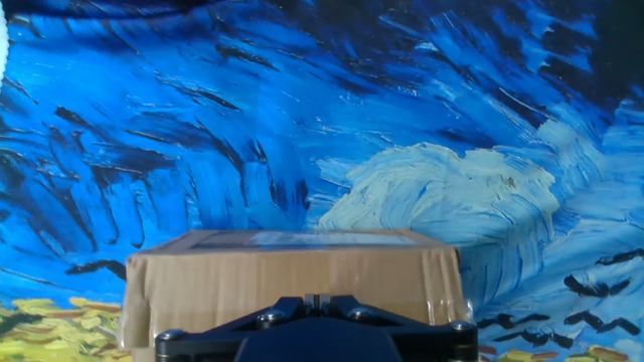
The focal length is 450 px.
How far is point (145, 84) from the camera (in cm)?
43.1
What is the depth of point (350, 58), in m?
0.435
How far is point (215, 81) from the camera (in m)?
0.432
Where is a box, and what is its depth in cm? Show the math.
Position in the image: (213, 276)
Endpoints: (124, 301), (458, 259)
Size in the image = √((458 - 124)² + (301 - 259)²) = 337 px
Real size ≈ 20.7 cm
Distance from the camera = focal length · real size / size in the image = 450 · 20.7 / 337 = 27.6 cm
